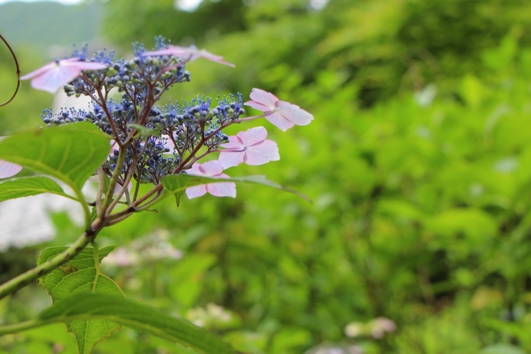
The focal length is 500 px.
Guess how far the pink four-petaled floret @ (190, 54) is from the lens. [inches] approximately 6.9 in
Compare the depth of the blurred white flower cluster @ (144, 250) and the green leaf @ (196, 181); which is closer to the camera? the green leaf
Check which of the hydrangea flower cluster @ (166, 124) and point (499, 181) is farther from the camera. point (499, 181)
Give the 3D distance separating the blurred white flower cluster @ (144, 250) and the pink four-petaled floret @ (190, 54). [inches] approximately 18.2 in
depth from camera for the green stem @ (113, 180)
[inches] approximately 6.7 in
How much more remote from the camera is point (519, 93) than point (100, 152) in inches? approximately 20.7 in
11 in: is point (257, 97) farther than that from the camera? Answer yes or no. no
